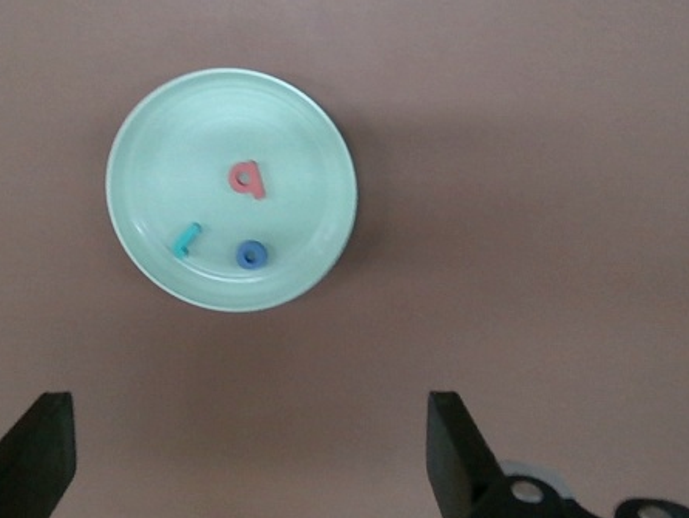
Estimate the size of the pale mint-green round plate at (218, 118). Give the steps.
Actual size ≈ 19.8 cm
Edges: (107, 190), (356, 190)
Apparent size = 356 − 107 = 249 px
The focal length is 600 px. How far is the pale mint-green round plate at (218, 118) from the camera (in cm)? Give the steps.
Distance = focal length × actual size / apparent size = 600 × 19.8 / 249 = 47.7 cm
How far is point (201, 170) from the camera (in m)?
0.49
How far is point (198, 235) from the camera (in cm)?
50.5
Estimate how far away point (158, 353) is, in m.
0.54
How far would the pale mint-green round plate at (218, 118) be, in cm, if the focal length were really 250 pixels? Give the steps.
Distance = focal length × actual size / apparent size = 250 × 19.8 / 249 = 19.9 cm
